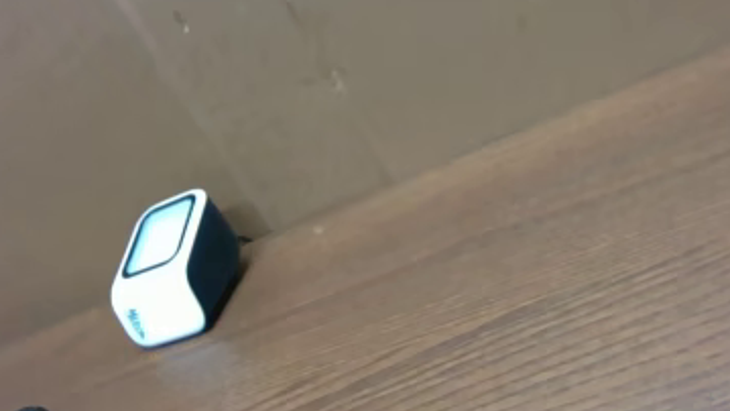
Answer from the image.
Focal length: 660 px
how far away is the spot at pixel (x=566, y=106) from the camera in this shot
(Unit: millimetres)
I'd say 592 mm.
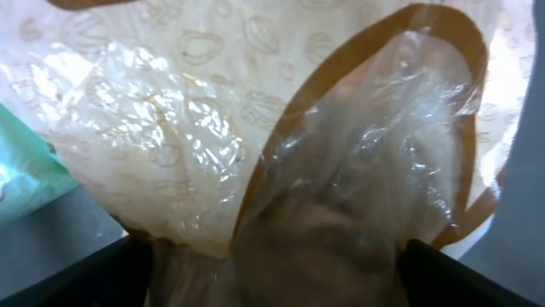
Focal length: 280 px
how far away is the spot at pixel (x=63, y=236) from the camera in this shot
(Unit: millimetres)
I'd say 94 mm.
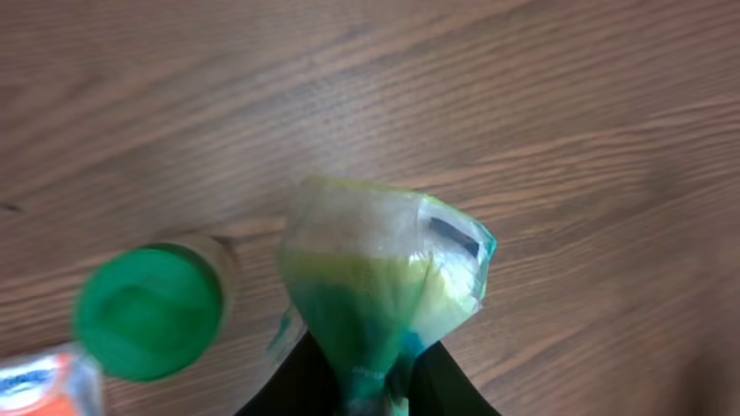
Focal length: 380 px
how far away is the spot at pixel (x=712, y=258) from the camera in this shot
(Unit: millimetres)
I'd say 358 mm.
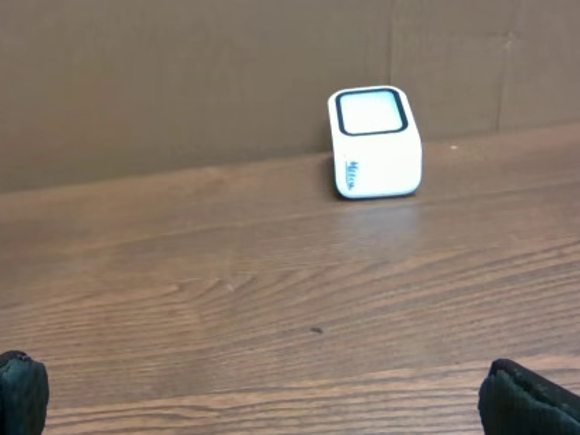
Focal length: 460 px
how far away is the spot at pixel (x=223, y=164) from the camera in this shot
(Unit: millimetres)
I'd say 647 mm.
